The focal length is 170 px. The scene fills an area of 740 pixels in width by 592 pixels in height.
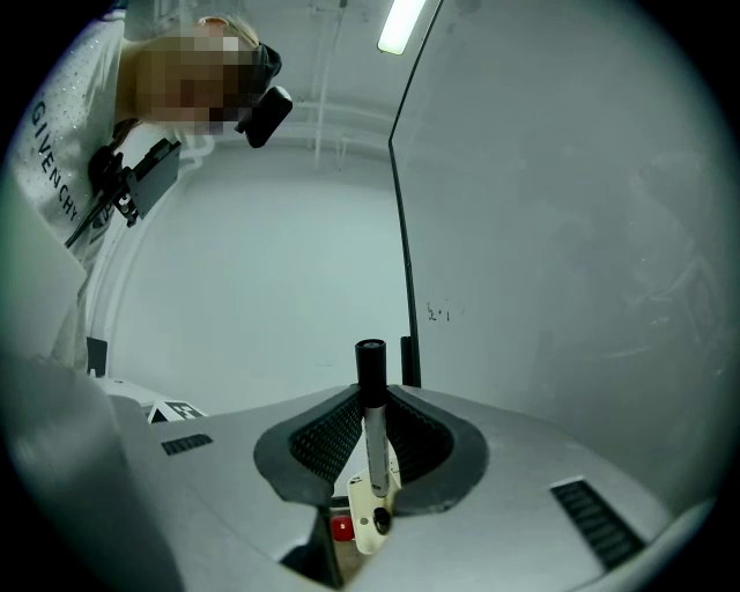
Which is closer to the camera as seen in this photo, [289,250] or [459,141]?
[459,141]

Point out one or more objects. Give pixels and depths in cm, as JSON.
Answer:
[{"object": "whiteboard marker", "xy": [371, 430], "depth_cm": 10.2}]

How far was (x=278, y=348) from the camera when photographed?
1.138 meters

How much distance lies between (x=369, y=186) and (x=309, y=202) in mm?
796

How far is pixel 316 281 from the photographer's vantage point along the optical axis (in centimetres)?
137.6

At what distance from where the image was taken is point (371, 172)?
6.777 ft

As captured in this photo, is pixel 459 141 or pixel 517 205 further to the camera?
pixel 459 141

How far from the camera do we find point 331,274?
1.434m

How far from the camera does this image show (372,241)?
65.73 inches

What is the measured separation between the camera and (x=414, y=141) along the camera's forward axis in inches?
11.24

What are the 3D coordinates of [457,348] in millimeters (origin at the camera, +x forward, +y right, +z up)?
(172, 93, -58)

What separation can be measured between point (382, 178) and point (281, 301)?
1.983 metres

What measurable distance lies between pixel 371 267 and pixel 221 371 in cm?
146.7

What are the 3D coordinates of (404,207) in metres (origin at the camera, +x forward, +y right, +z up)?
(0.339, 0.070, 0.183)

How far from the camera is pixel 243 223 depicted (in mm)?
1347

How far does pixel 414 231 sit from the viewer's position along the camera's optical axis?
0.949ft

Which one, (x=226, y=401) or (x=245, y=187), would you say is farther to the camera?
(x=245, y=187)

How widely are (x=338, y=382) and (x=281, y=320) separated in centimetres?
61.3
